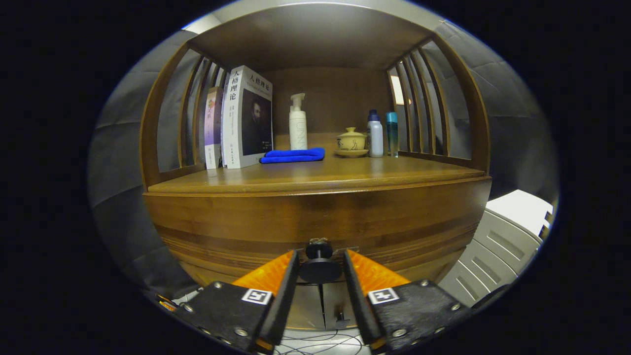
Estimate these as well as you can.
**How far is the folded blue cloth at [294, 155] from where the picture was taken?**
~344 mm

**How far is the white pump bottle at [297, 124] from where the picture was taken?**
~362 mm

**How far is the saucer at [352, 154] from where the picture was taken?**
~370 mm

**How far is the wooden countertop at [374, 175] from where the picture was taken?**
~177 mm

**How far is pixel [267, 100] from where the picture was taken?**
~366 mm

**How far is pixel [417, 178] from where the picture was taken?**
~161 mm

